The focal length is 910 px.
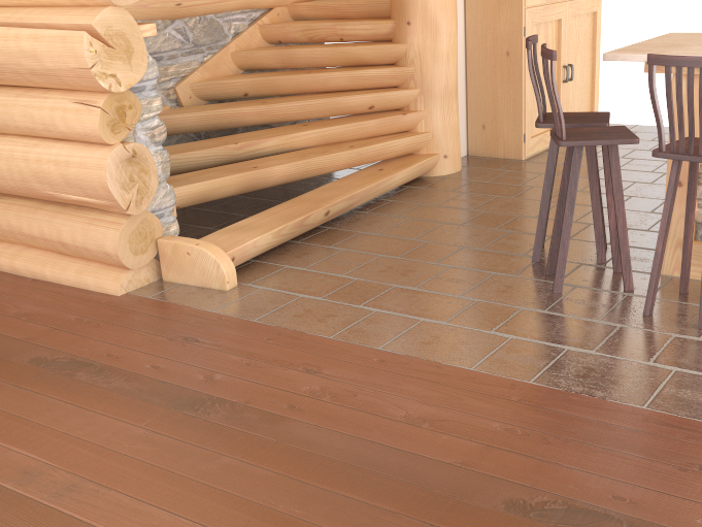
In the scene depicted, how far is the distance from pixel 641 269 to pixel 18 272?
3917mm

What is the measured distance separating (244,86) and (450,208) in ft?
6.59

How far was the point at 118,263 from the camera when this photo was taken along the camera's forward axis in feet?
18.0

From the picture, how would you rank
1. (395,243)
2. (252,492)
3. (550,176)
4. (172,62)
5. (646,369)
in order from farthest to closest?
(172,62) > (395,243) > (550,176) > (646,369) > (252,492)

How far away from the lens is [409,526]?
307 centimetres

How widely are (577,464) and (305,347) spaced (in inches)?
65.5

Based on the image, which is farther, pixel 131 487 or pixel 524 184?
pixel 524 184

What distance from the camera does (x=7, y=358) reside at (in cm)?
470

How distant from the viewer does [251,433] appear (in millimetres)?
3767

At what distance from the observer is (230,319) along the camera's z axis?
5.01 m

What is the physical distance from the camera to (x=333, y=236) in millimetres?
6387

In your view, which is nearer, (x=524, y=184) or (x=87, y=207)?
(x=87, y=207)

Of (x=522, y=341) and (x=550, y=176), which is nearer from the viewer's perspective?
(x=522, y=341)

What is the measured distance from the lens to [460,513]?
10.2ft

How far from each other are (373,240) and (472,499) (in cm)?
321

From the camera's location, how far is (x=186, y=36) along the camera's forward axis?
739cm

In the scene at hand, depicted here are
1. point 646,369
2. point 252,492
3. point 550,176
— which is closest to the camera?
point 252,492

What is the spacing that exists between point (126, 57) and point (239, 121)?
2.07 meters

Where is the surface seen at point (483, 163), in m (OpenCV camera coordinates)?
(1.21, -0.90, 8.29)

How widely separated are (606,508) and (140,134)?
11.9 feet

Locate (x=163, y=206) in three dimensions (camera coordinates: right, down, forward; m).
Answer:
(-1.15, -0.35, 5.70)

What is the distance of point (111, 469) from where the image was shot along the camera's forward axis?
3.57 meters

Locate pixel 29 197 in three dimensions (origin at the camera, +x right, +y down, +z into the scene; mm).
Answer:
(-2091, -426, 6074)
